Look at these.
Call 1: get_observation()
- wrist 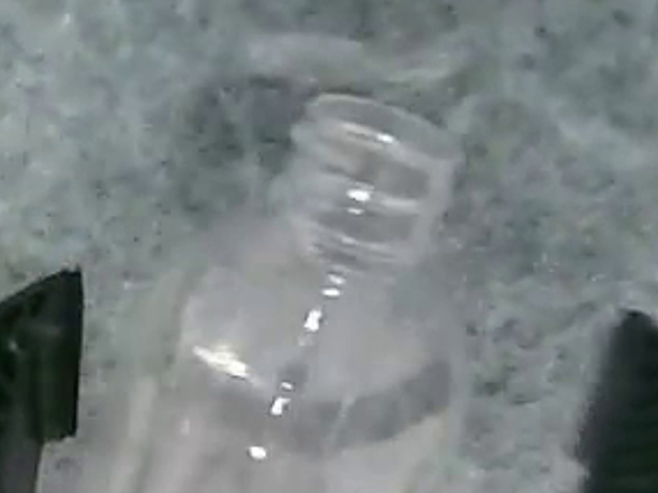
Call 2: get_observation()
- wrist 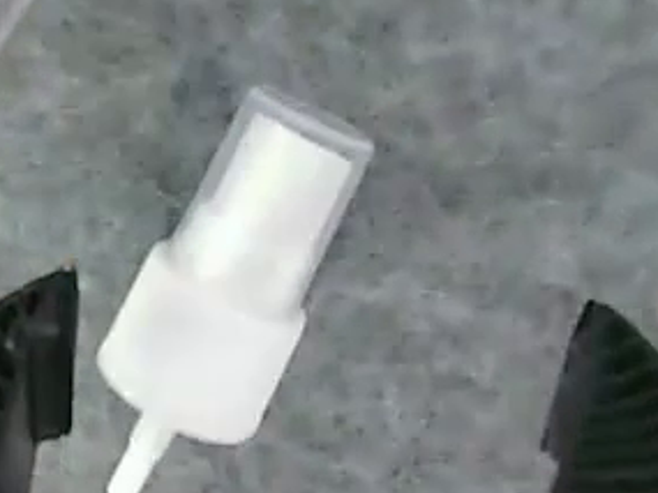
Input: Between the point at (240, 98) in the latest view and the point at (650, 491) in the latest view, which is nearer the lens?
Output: point at (650, 491) in the latest view
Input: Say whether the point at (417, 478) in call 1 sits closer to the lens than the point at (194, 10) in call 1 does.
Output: nope
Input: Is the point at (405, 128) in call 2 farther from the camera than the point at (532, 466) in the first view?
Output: nope
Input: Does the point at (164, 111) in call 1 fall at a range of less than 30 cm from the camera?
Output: yep
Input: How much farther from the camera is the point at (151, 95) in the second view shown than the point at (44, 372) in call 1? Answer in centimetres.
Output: 2.0
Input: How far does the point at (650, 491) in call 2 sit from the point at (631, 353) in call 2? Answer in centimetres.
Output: 2.1
